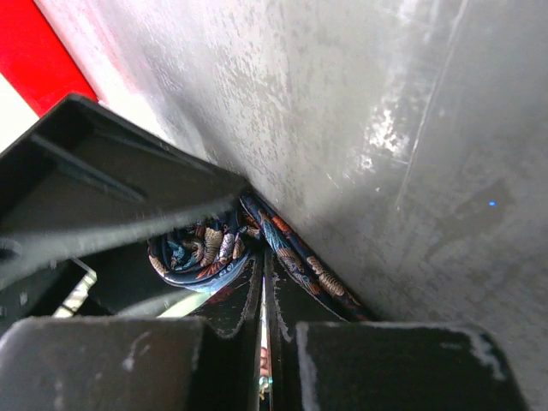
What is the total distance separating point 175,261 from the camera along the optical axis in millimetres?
155

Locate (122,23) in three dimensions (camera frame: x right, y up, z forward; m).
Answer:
(-0.062, 0.075, 0.136)

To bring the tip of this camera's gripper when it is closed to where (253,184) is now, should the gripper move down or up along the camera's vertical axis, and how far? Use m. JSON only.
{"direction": "up", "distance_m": 0.029}

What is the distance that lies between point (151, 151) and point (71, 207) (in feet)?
0.114

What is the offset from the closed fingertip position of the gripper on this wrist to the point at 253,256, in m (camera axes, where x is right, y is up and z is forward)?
(-0.004, 0.002, -0.020)

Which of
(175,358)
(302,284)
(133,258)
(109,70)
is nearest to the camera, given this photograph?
(175,358)

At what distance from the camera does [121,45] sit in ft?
0.527

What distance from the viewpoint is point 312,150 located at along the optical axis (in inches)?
2.86

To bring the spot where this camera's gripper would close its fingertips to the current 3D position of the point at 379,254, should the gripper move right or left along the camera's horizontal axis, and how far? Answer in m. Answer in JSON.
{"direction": "right", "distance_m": 0.028}

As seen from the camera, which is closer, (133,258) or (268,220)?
(268,220)

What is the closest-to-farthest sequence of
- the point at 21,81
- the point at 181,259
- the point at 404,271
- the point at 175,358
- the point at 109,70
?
the point at 175,358 → the point at 404,271 → the point at 181,259 → the point at 109,70 → the point at 21,81

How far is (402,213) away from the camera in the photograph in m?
0.060

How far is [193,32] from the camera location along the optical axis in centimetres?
8.6

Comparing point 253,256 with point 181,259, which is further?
point 181,259

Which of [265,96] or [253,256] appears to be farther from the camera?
[253,256]

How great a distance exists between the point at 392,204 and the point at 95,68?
0.327 metres

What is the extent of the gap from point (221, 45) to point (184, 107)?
6.3cm

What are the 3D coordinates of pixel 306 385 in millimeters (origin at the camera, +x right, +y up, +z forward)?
(3, -17, 32)

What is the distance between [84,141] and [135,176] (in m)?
0.032

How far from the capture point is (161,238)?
0.534ft

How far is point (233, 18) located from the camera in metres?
0.066

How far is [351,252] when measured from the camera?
8.8 cm

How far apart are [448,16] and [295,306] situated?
0.223ft

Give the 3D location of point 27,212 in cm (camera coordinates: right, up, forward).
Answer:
(-8.6, -0.2, 11.6)

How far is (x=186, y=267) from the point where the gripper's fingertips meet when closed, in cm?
3.6

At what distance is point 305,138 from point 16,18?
0.477m

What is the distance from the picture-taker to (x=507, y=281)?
4.9 centimetres
